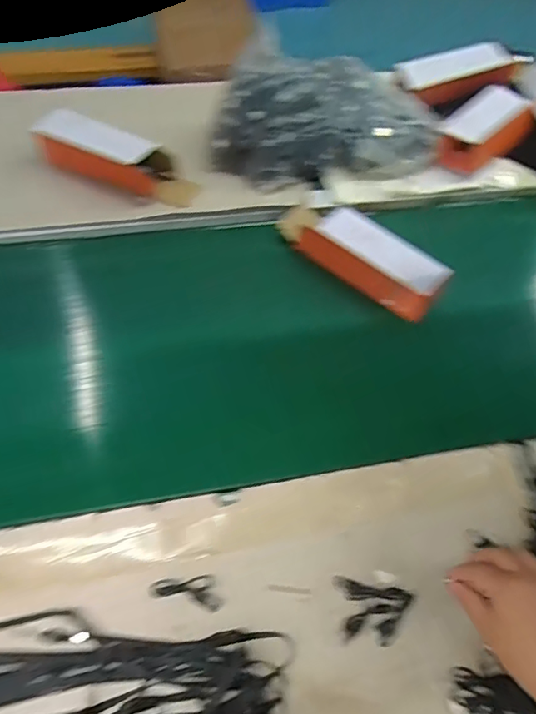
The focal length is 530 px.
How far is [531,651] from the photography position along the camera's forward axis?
406 millimetres

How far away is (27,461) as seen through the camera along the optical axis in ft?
3.298

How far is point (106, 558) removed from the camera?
1.721 ft

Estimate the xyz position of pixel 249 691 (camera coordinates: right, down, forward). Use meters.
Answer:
(-0.017, 0.297, 0.475)

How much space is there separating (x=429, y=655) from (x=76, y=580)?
0.344 m

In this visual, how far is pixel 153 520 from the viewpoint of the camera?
0.540 m

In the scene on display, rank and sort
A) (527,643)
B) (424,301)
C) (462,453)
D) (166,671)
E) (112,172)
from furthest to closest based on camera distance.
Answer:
1. (112,172)
2. (424,301)
3. (462,453)
4. (166,671)
5. (527,643)

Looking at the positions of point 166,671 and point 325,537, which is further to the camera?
point 325,537

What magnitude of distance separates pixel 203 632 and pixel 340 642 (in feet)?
0.425

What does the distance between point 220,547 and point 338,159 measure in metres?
0.597

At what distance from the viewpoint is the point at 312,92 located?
2.519 ft

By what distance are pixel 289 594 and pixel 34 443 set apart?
2.244ft

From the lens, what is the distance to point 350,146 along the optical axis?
81.9 cm

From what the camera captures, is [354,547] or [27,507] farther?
[27,507]

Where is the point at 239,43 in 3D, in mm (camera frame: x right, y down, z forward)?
(-90, -986, 1681)

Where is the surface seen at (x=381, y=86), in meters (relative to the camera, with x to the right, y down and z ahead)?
(0.195, -0.464, 0.919)

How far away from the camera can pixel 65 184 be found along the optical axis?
802 mm

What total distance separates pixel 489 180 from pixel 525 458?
0.465 meters

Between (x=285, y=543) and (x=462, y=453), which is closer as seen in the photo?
(x=285, y=543)

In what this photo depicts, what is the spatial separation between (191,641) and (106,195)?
1.991 ft

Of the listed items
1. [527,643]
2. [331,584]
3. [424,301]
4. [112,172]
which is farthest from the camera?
[112,172]

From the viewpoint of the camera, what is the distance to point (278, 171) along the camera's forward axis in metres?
0.806

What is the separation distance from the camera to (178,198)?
78.8 centimetres
